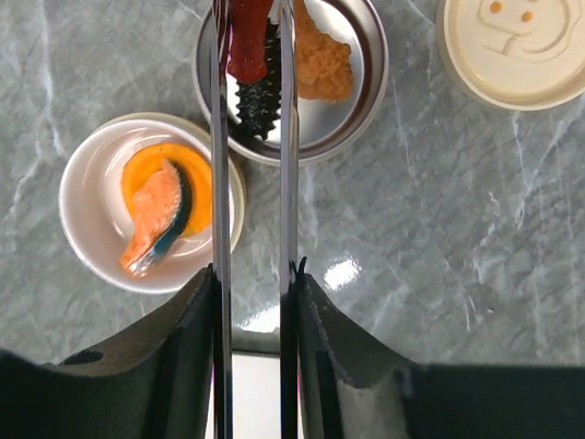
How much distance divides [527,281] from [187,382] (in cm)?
31.8

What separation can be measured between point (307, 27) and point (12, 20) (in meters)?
0.205

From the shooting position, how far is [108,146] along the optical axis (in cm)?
26.4

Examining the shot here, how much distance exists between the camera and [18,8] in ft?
0.939

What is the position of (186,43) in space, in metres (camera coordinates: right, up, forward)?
(-0.073, 0.120, 0.292)

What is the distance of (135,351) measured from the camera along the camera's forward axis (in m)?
0.077

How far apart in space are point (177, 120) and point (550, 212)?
0.272 m

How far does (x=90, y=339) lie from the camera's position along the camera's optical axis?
341 millimetres

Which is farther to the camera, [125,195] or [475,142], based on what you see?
[475,142]

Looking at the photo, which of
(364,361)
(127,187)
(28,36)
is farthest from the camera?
(28,36)

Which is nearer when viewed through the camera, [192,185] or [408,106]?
[192,185]

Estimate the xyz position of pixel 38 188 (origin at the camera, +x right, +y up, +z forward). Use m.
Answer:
(-0.191, 0.023, 0.313)

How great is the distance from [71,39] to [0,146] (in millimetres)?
95

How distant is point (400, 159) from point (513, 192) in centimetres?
8.6

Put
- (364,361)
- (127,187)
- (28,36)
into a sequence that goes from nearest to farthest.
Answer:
(364,361), (127,187), (28,36)

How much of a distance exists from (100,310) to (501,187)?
321mm

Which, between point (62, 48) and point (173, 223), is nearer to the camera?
point (173, 223)

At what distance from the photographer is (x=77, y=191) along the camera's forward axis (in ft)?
0.875

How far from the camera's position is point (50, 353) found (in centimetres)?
34.4

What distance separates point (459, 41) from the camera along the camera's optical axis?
0.935 ft

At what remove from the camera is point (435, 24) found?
11.46 inches

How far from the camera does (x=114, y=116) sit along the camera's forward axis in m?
0.302

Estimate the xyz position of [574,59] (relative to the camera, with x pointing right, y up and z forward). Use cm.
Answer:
(18.5, 10.5, 28.8)
